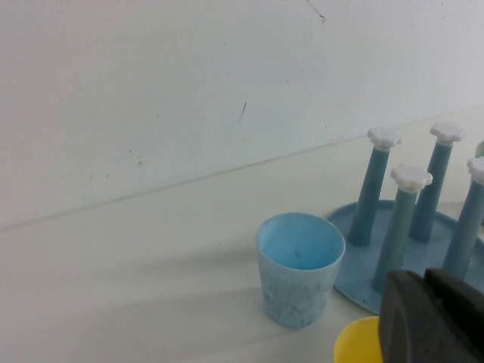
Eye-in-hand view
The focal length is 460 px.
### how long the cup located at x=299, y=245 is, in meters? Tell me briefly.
The estimate for the length of the cup located at x=299, y=245 is 0.109 m.

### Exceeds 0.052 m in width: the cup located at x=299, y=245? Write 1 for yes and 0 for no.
1

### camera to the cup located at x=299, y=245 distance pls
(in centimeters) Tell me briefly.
The range from the camera to the cup located at x=299, y=245 is 45.5 cm.

